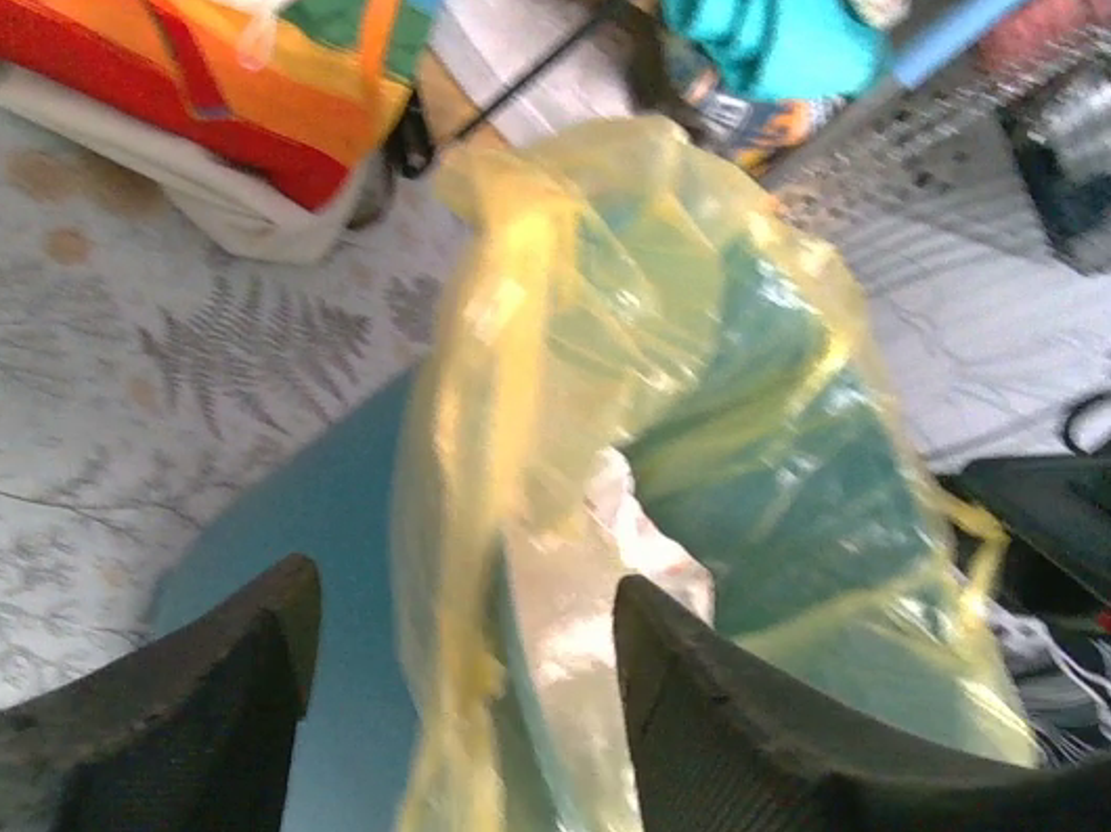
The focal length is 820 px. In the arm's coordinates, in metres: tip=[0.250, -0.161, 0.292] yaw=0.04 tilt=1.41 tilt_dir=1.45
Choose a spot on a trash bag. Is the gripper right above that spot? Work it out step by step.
Trash bag: at (741, 399)
Spot straight below the gripper: (8, 738)
Offset right in the image ~ 0.171 m
Offset up in the image ~ 0.127 m
Image right, in the arm's axes = (cos(yaw), sin(yaw)) = (cos(0.04), sin(0.04)) = (0.999, 0.040)
Image up, in the arm's axes = (-sin(yaw), cos(yaw)) = (-0.040, 0.999)
Move = offset right * image right + offset up * image up = 0.171 * (0.999, 0.040) + 0.127 * (-0.040, 0.999) = (0.166, 0.134) m
Target = tip + move = (0.250, -0.161) + (0.166, 0.134) = (0.416, -0.027) m
Distance to move = sqrt(0.166**2 + 0.134**2) = 0.213 m
Lined up (within 0.02 m)? 0.213 >= 0.02, so no
